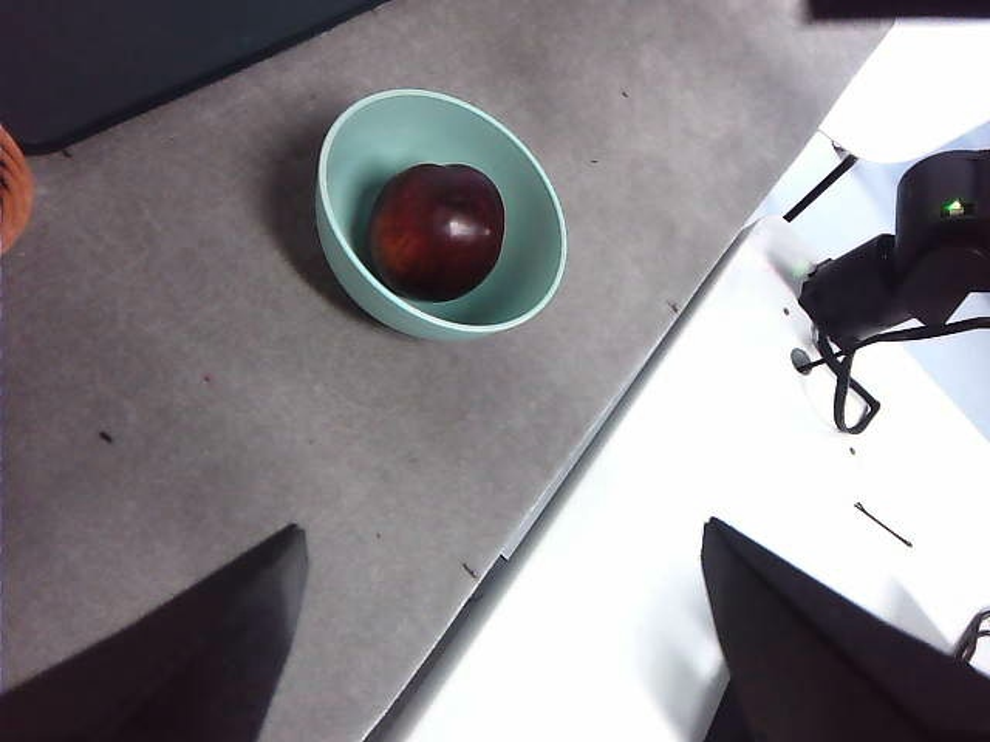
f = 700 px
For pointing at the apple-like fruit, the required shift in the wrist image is up.
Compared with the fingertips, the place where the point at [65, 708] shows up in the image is lower.
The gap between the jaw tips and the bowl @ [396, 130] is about 26.4cm.
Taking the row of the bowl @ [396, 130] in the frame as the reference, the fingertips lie below it.
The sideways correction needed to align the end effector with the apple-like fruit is 3.1cm to the left.
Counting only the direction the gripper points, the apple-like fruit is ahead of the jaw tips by 20.4cm.
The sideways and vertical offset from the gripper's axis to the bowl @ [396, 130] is 5.4cm to the left and 6.1cm up.
